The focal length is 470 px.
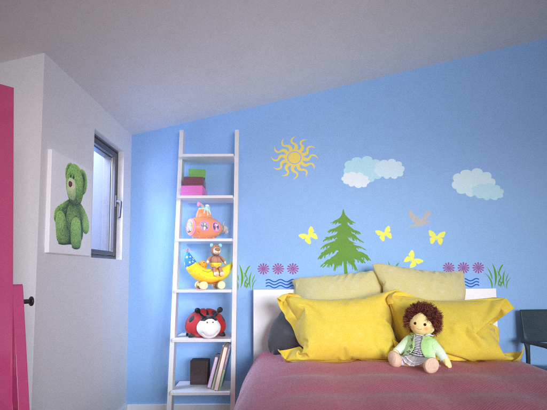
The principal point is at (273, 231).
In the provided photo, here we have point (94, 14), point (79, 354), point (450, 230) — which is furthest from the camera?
point (450, 230)

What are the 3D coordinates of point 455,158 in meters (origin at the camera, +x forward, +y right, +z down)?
(3.17, 1.22, -0.48)

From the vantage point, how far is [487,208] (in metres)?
3.14

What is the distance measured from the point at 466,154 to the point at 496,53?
734mm

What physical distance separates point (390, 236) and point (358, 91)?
1.01 meters

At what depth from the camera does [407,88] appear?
321cm

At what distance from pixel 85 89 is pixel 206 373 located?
1.73m

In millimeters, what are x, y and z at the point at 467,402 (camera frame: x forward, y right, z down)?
(1650, 676, 598)

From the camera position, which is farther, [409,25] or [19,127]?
[409,25]

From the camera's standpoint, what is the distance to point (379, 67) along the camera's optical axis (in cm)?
304

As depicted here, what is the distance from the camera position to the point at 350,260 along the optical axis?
123 inches

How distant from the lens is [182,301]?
3094mm

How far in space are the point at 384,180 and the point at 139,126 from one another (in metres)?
1.65

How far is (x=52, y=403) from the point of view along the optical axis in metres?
2.03

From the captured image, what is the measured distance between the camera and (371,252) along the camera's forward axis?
10.2 feet

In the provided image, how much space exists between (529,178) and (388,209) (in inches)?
37.9

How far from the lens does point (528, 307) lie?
308 centimetres

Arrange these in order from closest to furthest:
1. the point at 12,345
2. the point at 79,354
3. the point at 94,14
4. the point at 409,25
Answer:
the point at 12,345, the point at 94,14, the point at 79,354, the point at 409,25

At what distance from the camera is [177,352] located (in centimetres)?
307

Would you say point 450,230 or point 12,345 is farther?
point 450,230

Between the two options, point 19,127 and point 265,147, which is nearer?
point 19,127

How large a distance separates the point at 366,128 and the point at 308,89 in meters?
0.47

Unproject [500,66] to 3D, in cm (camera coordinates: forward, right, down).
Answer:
(322, 154, -112)
